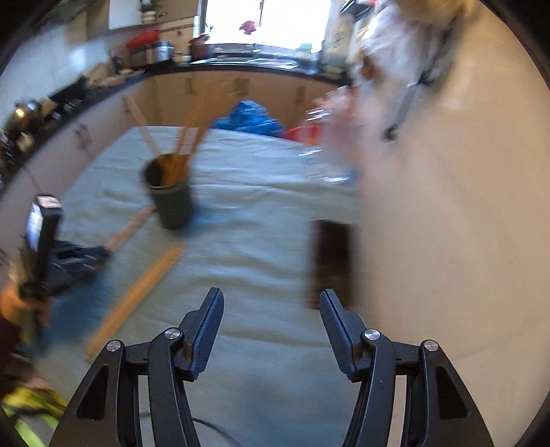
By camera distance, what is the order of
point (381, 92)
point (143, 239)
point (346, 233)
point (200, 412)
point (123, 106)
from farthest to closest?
1. point (123, 106)
2. point (381, 92)
3. point (346, 233)
4. point (143, 239)
5. point (200, 412)

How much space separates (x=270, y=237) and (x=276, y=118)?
4.126 ft

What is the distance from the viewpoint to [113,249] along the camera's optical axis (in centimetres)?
27.8

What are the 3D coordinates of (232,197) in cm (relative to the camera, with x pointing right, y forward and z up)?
(-6.9, 37.2, 7.2)

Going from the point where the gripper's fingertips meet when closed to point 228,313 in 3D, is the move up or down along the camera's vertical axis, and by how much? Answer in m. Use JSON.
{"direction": "down", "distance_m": 0.060}

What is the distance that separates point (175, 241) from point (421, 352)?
326 millimetres

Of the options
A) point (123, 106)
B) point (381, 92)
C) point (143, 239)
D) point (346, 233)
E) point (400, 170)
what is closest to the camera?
point (143, 239)

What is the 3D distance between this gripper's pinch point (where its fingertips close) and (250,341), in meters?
0.143

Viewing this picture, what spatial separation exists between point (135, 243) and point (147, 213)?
0.218 feet

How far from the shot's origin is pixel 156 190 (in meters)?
0.249

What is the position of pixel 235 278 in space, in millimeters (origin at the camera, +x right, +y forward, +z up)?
(-48, 284, -56)

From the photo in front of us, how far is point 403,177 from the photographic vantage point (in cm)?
44.6

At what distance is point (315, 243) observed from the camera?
1.097ft

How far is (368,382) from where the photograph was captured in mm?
51

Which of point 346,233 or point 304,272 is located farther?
point 346,233

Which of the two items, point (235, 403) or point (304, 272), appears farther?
point (304, 272)

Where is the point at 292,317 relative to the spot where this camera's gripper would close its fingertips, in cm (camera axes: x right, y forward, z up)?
(2.7, 13.2, -6.8)

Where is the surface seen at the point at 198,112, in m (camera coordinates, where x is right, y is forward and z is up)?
(-0.089, 0.216, 0.153)

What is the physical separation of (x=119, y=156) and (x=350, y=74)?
144.5 cm

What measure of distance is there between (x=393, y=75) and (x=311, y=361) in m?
0.657

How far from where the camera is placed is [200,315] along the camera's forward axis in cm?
9.2

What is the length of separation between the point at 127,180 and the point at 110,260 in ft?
0.659

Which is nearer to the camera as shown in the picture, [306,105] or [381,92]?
[381,92]

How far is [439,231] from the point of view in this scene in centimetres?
29.7

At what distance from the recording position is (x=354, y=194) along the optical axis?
423 mm

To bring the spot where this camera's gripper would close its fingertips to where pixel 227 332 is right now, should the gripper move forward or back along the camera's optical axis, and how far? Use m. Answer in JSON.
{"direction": "forward", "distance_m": 0.110}

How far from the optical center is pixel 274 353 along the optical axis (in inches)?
9.05
